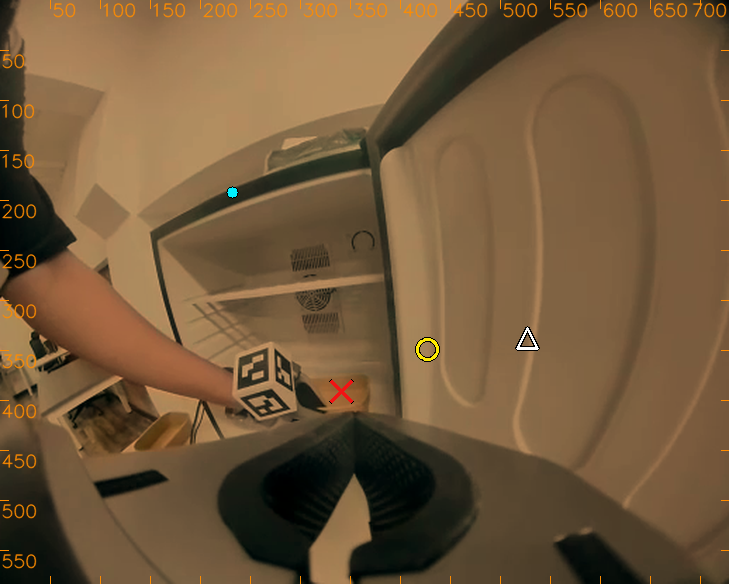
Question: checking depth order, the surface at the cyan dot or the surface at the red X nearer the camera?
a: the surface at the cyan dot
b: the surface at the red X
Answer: a

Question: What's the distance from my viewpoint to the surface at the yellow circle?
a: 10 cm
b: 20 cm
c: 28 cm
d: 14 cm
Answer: d

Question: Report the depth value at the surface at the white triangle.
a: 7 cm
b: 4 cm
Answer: a

